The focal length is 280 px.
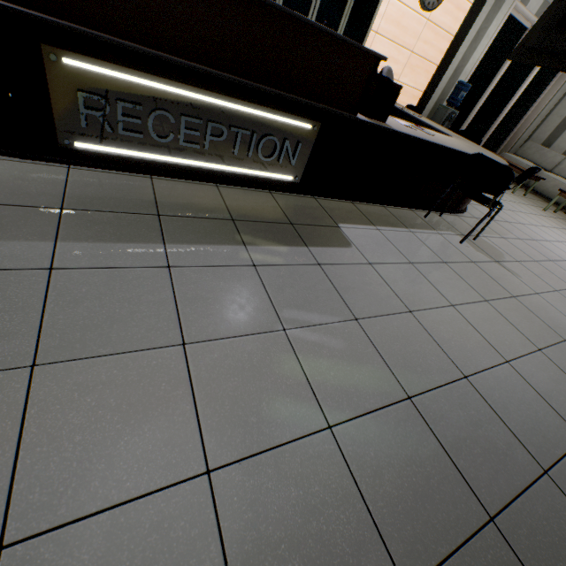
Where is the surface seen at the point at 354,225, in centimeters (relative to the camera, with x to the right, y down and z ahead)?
(68, -55, 270)

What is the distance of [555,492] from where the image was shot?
4.23 ft

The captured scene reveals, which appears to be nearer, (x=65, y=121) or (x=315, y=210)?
(x=65, y=121)

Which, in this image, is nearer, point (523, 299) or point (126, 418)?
point (126, 418)

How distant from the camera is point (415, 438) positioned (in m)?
1.26

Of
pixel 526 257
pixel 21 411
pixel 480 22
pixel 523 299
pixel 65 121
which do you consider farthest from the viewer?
pixel 480 22

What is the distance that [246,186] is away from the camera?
248 cm

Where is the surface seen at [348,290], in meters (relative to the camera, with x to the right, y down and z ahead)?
(0.44, 0.05, 1.90)

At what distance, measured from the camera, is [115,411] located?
96cm

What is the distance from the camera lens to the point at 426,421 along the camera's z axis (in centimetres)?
134

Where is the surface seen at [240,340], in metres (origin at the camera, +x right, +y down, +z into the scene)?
(-0.20, 0.27, 1.34)

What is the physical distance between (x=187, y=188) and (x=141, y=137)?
1.43 feet

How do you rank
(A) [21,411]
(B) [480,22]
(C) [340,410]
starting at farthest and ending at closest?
(B) [480,22] > (C) [340,410] > (A) [21,411]

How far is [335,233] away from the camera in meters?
2.45

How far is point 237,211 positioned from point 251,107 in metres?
0.75

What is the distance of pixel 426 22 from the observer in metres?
5.38

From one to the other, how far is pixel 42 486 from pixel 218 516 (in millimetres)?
494

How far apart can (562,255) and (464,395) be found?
4499mm

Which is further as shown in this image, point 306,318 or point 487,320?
point 487,320

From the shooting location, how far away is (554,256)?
4.18m

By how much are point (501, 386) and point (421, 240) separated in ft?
5.46

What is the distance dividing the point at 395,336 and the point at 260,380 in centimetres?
93

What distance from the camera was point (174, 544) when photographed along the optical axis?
2.56 feet
